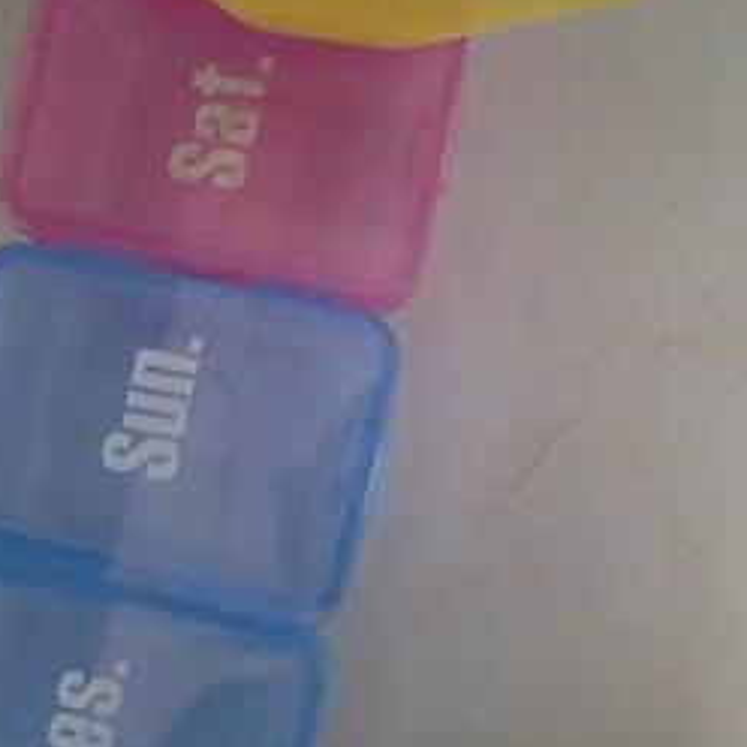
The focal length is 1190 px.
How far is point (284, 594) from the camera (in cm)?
10.1
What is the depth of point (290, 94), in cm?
10.4
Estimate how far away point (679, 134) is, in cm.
12.2
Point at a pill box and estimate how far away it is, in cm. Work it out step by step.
Location: (179, 137)
Endpoints: (16, 75), (443, 182)
Size in pixels = sqrt((443 - 16)**2 + (182 - 75)**2) = 440 px
Real size ~ 3.9 cm
Depth = focal length * real size / size in pixels = 1190 * 3.9 / 440 = 10.5 cm
